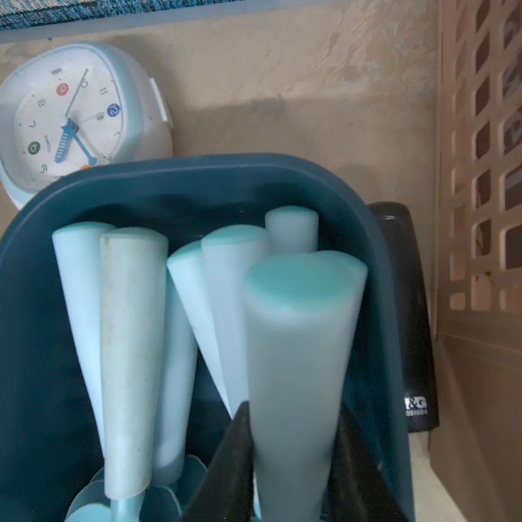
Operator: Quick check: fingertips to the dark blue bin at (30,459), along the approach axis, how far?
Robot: Roughly 1.6 cm ahead of the tips.
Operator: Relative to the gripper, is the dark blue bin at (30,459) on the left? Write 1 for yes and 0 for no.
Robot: 1
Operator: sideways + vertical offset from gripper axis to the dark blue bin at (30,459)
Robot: Move 11.8 cm to the left and 4.6 cm down.
